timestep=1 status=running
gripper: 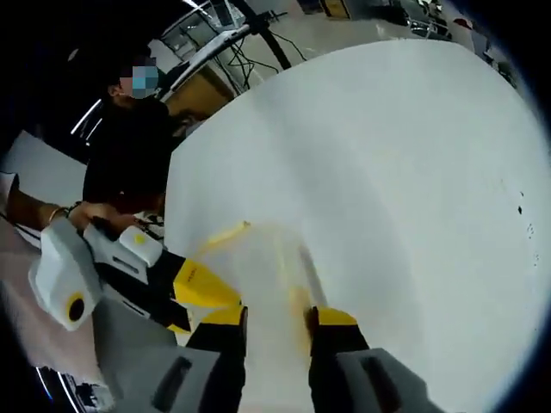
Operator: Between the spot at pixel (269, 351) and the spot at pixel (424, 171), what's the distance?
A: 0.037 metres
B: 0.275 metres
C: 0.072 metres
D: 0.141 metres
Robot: B
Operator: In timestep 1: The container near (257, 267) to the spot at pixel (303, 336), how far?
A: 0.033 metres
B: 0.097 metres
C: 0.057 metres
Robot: B
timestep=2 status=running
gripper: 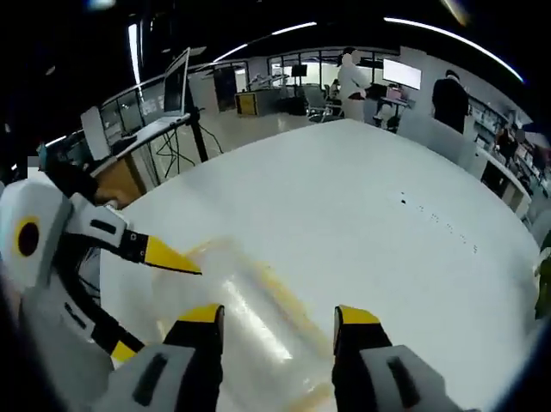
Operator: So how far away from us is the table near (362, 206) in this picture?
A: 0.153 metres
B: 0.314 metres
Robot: B
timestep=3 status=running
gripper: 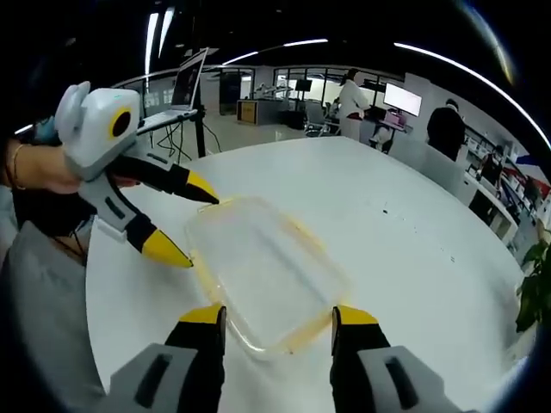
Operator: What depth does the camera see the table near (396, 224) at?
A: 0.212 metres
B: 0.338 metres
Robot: B
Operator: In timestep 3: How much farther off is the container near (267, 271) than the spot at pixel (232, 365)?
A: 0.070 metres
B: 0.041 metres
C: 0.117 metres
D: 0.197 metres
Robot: A
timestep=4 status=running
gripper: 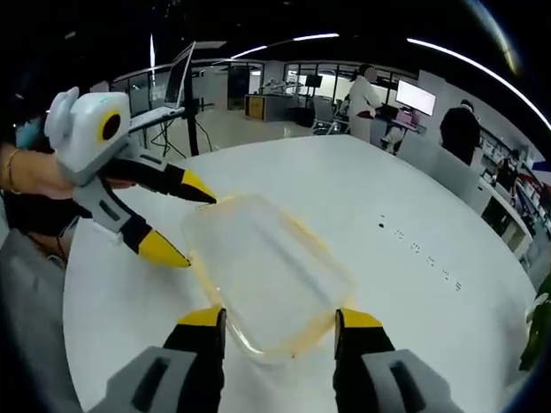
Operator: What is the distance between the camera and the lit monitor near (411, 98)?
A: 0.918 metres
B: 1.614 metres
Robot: B
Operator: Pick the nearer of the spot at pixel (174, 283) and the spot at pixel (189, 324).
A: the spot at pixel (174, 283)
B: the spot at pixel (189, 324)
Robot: B
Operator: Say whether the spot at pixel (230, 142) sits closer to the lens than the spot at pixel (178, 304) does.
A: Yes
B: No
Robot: B
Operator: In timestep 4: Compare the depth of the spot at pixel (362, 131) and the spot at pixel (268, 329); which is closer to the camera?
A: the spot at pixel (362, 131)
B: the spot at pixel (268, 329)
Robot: B
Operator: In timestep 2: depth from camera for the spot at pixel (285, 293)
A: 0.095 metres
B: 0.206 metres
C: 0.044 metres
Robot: B
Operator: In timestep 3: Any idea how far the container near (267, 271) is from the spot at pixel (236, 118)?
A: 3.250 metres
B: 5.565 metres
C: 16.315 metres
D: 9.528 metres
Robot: B
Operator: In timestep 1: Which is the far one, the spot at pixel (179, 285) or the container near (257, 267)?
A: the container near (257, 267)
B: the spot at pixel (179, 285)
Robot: A
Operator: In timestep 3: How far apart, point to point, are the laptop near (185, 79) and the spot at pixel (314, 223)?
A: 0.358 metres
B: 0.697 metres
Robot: B
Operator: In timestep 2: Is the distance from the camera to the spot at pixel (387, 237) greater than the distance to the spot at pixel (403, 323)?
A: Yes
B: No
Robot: A
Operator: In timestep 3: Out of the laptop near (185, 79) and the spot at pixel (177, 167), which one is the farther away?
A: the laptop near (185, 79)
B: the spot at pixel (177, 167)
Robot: A
